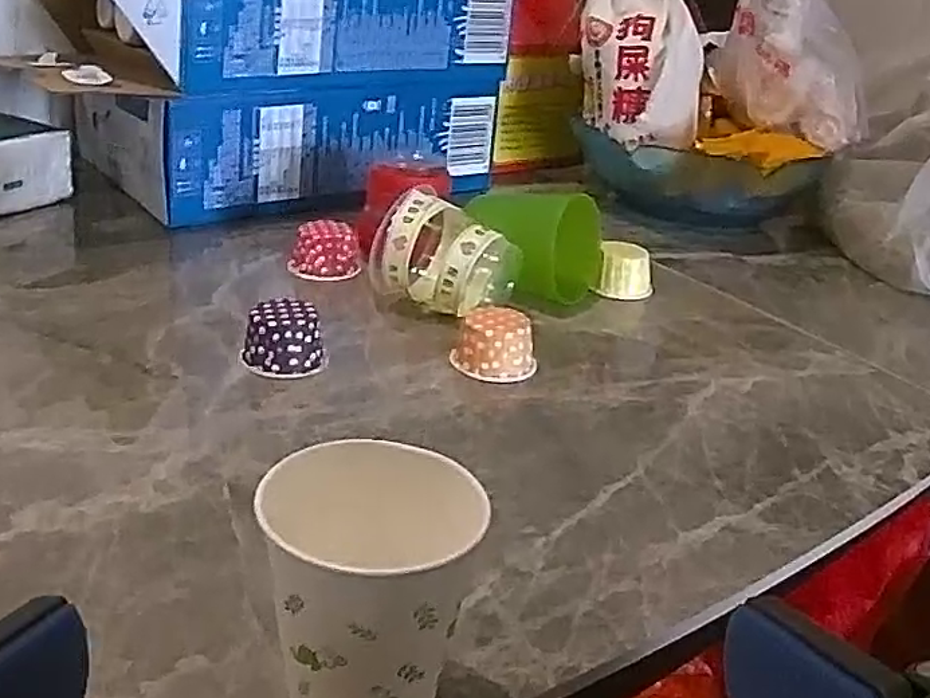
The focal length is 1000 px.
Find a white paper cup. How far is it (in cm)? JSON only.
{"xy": [371, 525], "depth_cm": 32.0}
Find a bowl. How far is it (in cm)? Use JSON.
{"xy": [683, 185], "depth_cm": 79.3}
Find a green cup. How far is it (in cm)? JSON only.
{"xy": [549, 228], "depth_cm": 61.9}
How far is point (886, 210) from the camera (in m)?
0.745
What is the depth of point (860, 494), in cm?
46.5
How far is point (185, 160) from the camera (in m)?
0.718
